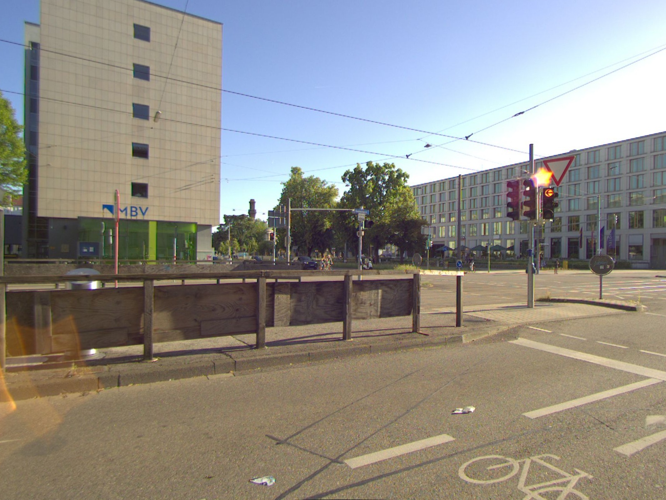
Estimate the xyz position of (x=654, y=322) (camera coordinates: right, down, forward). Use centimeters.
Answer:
(710, 154, 882)

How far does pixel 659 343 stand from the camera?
6897 millimetres

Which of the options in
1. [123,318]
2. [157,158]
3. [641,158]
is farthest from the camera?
[641,158]

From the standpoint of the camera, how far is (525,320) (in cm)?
889

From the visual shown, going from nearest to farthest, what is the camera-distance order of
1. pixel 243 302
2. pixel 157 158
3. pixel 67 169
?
pixel 243 302, pixel 67 169, pixel 157 158

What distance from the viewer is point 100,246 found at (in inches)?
1220

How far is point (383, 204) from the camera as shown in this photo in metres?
59.9

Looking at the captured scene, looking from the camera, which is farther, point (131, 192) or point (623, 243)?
point (623, 243)

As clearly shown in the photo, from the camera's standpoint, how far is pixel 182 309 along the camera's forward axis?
535 cm

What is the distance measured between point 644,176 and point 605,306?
7862 centimetres

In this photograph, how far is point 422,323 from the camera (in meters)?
7.89

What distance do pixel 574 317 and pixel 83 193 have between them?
120 feet

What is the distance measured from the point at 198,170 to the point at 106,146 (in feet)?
24.8

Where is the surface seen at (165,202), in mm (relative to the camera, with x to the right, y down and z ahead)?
(-14981, -4056, 37280)

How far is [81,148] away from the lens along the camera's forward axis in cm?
3427

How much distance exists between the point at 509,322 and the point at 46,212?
119ft

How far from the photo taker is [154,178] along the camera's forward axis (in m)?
36.8

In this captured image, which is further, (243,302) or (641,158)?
(641,158)

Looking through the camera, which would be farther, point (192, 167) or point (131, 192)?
point (192, 167)

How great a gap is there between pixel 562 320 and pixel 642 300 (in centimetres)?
633

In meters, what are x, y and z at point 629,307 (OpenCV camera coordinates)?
(8.28, 1.53, 11.17)

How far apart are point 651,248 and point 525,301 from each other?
257 ft

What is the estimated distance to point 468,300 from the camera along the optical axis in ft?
41.6
